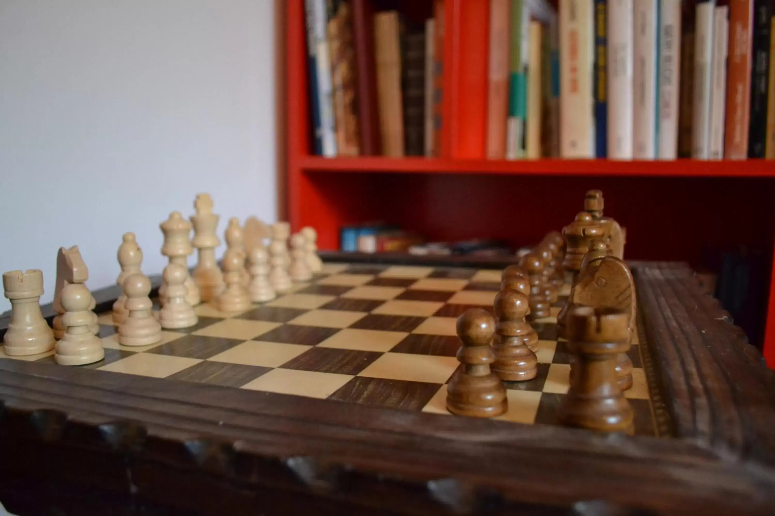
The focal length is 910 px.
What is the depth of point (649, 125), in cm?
85.5
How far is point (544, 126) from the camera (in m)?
0.938
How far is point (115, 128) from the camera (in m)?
0.737
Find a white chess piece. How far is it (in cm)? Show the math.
Pixel: (206, 249)
Endpoints: (202, 193), (209, 300)
Span in pixels = sqrt((209 - 202)^2 + (300 - 193)^2) = 107 px
True span: about 8.4 cm
Distance from the camera = focal length * true span / span in pixels = 910 * 8.4 / 107 = 71.4 cm
